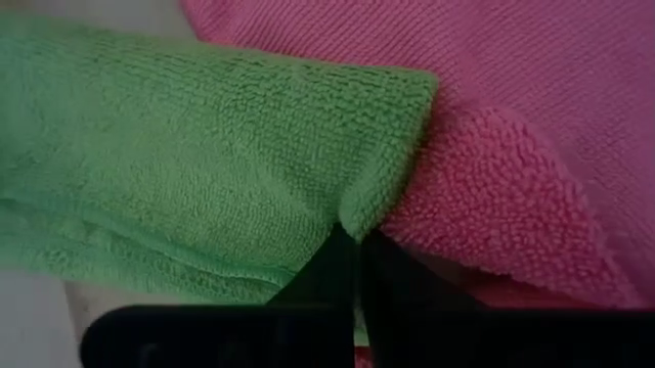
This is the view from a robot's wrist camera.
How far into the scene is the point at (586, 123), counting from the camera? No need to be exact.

10 cm

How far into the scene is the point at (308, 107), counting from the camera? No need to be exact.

10 cm

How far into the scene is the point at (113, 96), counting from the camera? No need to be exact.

11 cm

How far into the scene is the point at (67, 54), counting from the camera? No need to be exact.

11 cm

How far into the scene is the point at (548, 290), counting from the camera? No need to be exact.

9 cm

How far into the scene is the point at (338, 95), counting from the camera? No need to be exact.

10 cm

